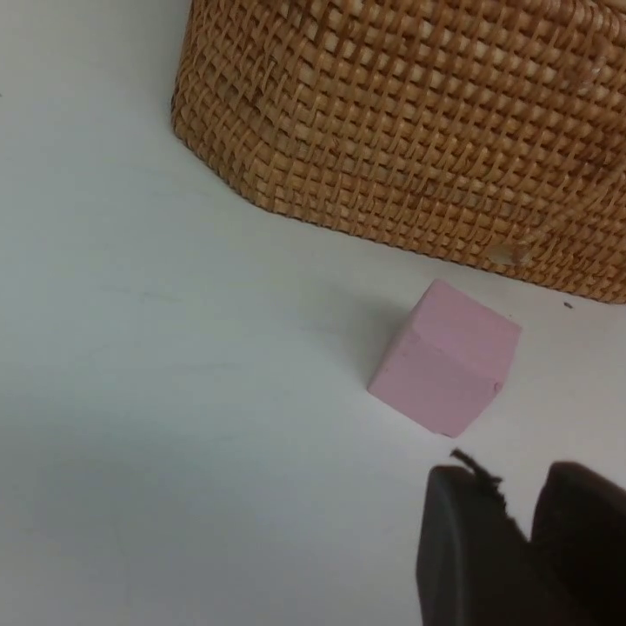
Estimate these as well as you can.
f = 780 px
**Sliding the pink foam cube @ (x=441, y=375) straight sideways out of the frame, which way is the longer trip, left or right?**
Left

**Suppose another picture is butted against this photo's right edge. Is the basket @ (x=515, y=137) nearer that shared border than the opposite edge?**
Yes

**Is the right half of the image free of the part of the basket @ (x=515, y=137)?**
No

